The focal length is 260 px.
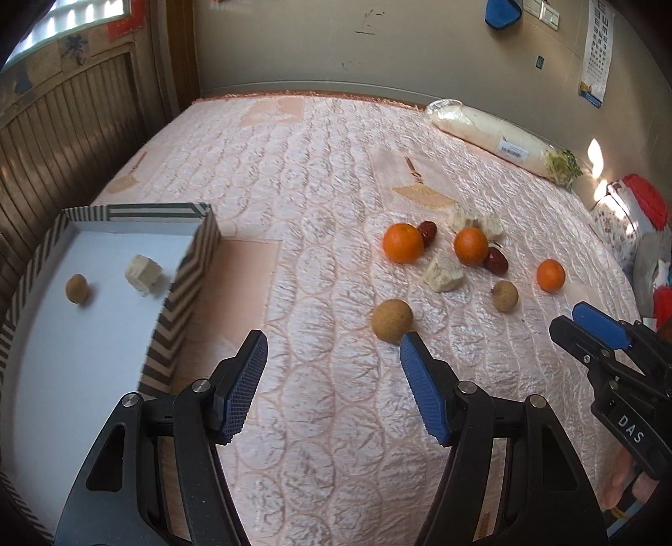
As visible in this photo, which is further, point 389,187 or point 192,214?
point 389,187

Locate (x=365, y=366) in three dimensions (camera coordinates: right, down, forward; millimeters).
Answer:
(21, 57, 153)

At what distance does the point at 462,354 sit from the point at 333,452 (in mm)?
108

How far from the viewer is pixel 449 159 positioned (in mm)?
323

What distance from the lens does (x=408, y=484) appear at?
0.358 feet

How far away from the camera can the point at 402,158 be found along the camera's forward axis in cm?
30.6

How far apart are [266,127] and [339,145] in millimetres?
123

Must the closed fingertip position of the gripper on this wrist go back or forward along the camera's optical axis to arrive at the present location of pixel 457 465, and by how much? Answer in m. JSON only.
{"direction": "back", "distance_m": 0.088}

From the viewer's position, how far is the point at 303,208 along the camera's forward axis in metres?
0.229

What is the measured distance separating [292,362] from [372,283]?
0.265 feet

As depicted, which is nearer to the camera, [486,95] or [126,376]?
[126,376]

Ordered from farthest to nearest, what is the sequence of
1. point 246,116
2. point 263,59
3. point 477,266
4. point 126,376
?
point 263,59 > point 246,116 > point 477,266 > point 126,376

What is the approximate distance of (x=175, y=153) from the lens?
28.9 cm

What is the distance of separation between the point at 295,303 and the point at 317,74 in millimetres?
679

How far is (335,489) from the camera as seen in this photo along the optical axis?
0.107 metres

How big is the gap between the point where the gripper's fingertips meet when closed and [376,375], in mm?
43

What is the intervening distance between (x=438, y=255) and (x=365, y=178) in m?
0.129

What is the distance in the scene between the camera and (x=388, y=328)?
5.85 inches

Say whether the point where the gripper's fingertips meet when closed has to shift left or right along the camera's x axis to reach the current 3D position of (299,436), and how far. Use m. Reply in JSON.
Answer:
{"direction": "left", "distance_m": 0.018}

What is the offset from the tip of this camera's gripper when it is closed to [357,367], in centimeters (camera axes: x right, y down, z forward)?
(1.6, 2.2, 2.1)

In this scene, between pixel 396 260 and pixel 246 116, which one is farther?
pixel 246 116

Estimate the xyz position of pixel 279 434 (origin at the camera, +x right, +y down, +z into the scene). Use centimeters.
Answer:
(-3.0, 9.0, 12.3)

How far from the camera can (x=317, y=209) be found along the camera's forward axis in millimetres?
230

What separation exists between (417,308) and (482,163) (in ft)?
1.019

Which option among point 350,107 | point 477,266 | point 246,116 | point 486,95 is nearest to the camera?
point 477,266

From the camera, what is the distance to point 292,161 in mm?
276

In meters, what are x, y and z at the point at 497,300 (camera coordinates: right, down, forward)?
(0.132, 0.020, 0.177)
